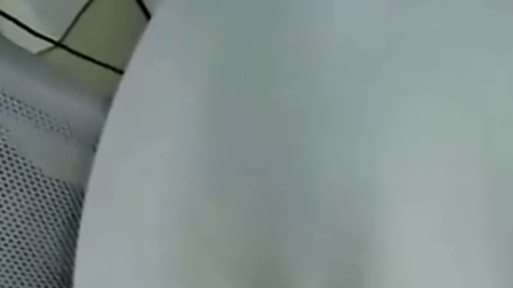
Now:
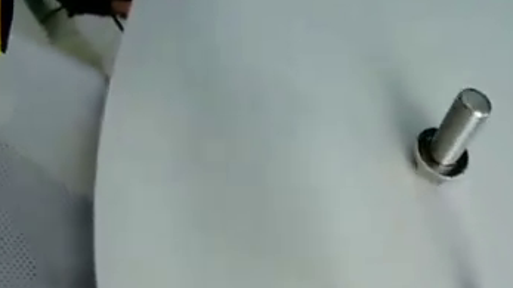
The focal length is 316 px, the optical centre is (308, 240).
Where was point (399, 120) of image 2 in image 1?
out of view
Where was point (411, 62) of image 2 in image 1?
out of view
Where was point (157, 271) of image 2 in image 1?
out of view
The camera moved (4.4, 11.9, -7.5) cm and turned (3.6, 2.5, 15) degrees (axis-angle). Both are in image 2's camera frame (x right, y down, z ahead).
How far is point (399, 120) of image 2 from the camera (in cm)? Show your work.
Same point in image 1: out of view, so can't triangulate
Estimated depth ≈ 19.4 cm
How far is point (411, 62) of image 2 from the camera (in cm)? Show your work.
Same point in image 1: out of view, so can't triangulate
Estimated depth ≈ 21.1 cm
